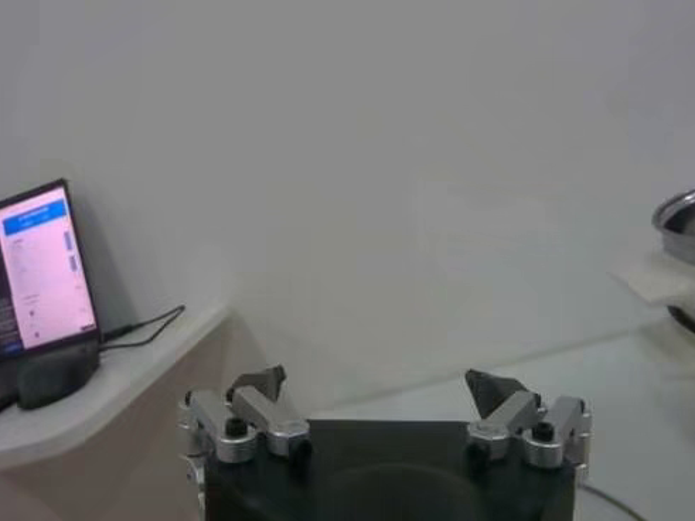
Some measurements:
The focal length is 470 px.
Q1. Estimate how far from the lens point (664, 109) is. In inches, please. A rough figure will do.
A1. about 22 in

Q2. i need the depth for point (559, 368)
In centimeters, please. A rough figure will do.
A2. about 61 cm

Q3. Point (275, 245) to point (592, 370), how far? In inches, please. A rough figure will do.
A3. about 18 in

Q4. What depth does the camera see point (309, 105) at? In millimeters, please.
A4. about 641 mm

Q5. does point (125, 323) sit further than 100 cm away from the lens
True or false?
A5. false

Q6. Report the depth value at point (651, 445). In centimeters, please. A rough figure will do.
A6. about 43 cm

